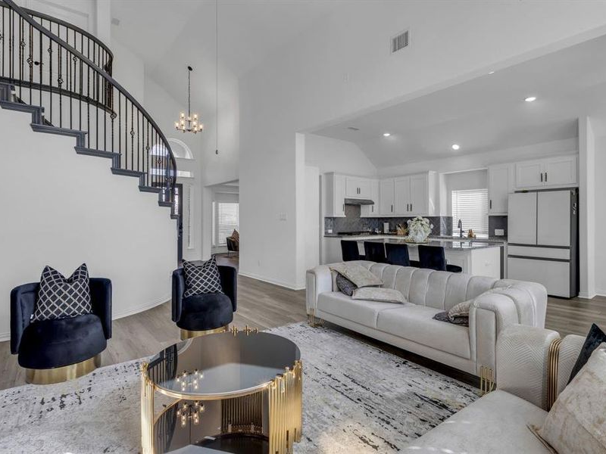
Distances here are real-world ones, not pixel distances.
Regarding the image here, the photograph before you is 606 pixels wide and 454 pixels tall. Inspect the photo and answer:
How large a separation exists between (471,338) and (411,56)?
11.0ft

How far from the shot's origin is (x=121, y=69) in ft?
25.4

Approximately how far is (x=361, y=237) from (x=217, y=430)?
565 centimetres

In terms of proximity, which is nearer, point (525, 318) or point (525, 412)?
point (525, 412)

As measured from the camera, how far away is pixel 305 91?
577 centimetres

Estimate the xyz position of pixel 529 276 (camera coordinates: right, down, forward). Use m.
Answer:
(3.98, 0.87, 5.74)

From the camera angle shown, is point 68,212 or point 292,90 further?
point 292,90

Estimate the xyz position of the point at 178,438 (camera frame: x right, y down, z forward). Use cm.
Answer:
(-72, 122, 196)

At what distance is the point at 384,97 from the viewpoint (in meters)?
4.42

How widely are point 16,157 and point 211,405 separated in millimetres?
3503

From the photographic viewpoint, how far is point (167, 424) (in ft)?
6.80

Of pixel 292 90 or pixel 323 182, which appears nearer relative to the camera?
pixel 292 90

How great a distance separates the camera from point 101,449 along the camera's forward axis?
6.39 feet

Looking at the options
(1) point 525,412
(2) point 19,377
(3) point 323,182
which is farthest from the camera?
(3) point 323,182

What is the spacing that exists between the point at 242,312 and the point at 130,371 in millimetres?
1869

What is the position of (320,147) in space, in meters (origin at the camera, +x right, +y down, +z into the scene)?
(0.42, -1.82, 7.64)

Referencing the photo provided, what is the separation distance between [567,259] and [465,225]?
8.08 feet

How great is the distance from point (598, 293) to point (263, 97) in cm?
694

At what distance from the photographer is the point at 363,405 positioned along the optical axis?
7.61ft

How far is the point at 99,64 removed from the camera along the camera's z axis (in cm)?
581

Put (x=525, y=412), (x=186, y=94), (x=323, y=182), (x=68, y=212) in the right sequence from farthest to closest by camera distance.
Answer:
(x=186, y=94)
(x=323, y=182)
(x=68, y=212)
(x=525, y=412)

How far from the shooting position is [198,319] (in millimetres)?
3435

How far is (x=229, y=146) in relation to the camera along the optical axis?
9127 millimetres
